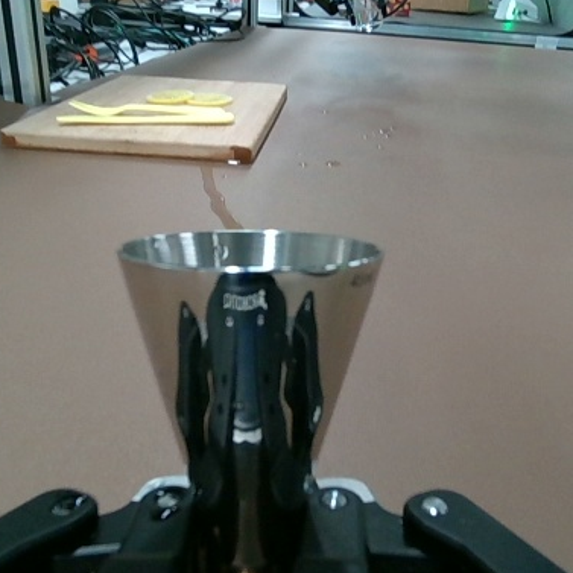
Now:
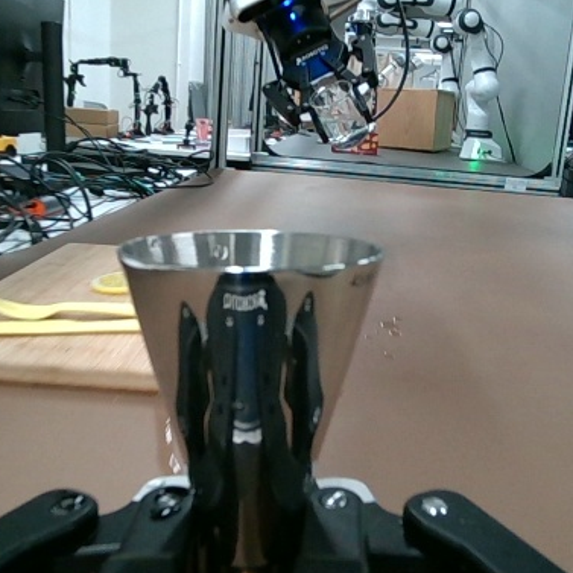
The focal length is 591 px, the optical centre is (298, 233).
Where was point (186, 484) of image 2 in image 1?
on the gripper
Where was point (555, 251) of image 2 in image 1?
[554, 90]
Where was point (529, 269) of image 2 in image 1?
[523, 101]
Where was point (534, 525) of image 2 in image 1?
[456, 225]
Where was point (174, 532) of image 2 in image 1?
on the gripper
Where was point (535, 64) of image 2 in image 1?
out of view
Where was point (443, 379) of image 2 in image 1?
[418, 160]
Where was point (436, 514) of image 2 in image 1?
on the gripper
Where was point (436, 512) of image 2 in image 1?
on the gripper
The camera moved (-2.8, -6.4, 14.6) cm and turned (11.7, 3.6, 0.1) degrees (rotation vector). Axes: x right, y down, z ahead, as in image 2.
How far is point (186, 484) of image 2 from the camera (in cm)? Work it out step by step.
Same point in image 1: it moves with the camera, so can't triangulate
Depth ≈ 12.7 cm
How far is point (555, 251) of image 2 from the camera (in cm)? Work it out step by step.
Same point in image 1: (554, 90)
Lens distortion: small
With the camera's turn undone = (554, 90) rotated by (-11.7, -3.6, -0.1) degrees = (505, 215)
Parallax in x = 505 − 555 = -50 px
Pixels from centre = 505 − 298 = 207 px
Depth = (focal length × move right − pixels from centre × move ahead) ÷ parallax = (591 × (-2.8) − 207 × 14.6) ÷ (-50) = (-1654.8 − 3022.2) ÷ (-50) = -4677 ÷ (-50) = 93.5 cm
